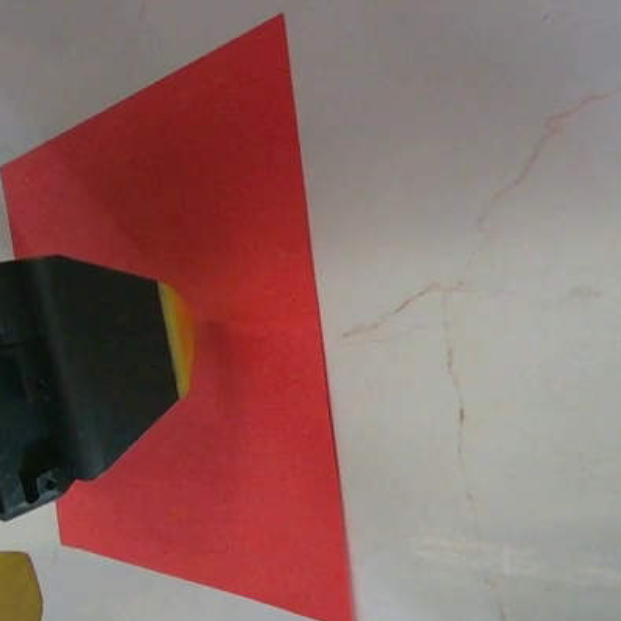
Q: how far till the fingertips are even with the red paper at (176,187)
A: Roughly 16.2 centimetres ahead of the tips.
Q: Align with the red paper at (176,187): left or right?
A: The red paper at (176,187)? left.
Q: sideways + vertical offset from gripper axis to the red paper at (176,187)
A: The gripper should go 6.2 centimetres left and 2.9 centimetres up.
